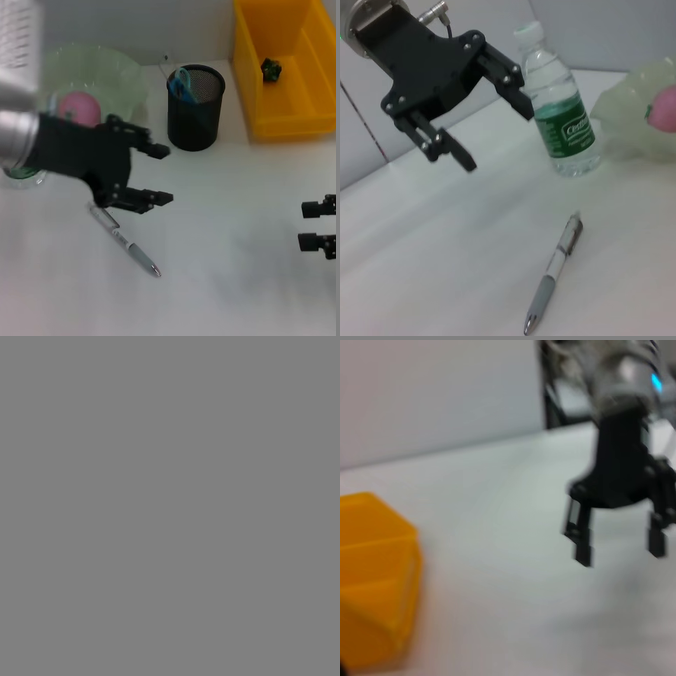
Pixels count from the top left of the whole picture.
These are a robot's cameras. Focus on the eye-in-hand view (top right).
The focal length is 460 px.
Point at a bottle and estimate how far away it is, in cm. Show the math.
Pixel: (559, 110)
Endpoints: (526, 25), (582, 173)
Span in pixels = sqrt((582 - 526)^2 + (173 - 25)^2) = 158 px
Physical span: about 18.2 cm
Depth = focal length * physical span / span in pixels = 460 * 18.2 / 158 = 53.0 cm
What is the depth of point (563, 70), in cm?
51.1
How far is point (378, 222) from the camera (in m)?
0.67
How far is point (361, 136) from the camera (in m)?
0.86
